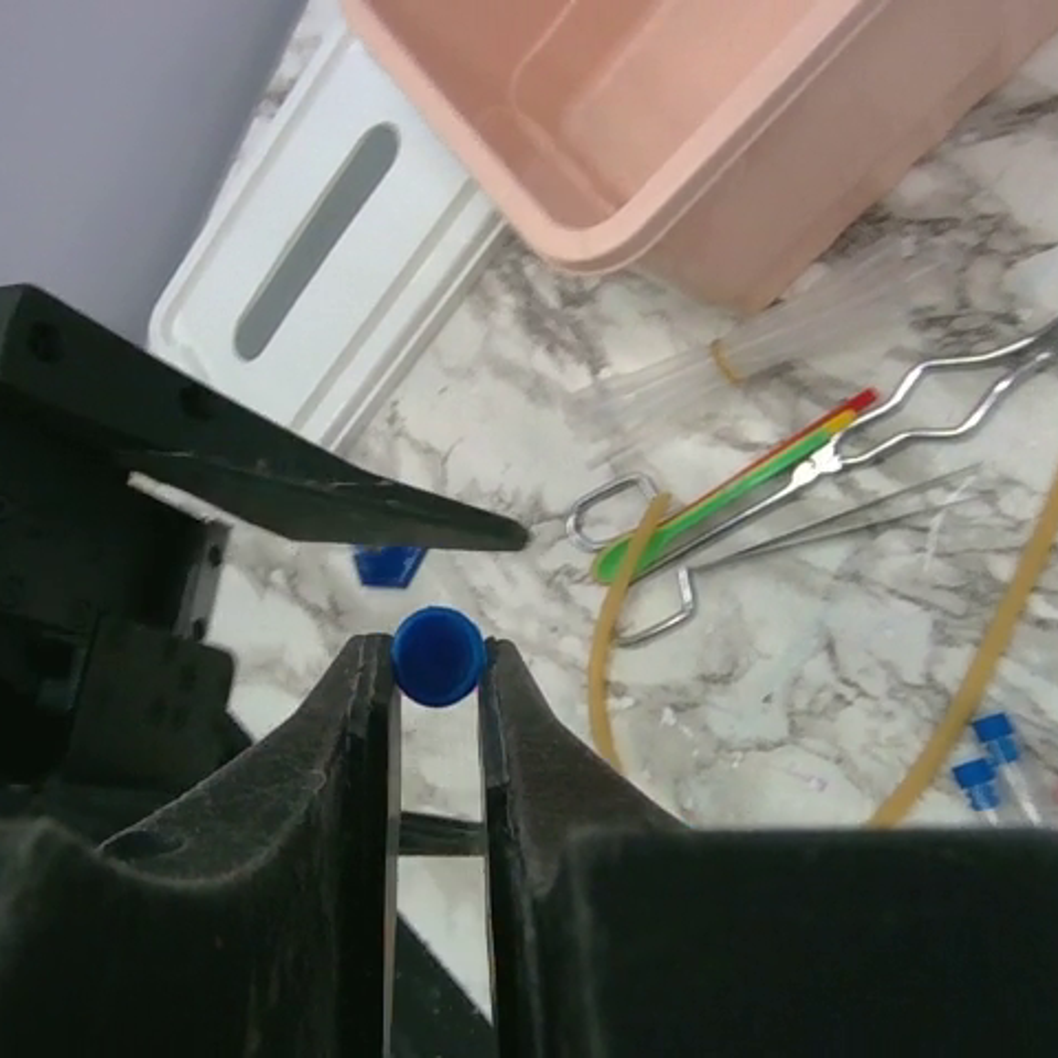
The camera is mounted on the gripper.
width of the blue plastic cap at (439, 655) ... 0.013 meters
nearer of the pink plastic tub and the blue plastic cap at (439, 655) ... The blue plastic cap
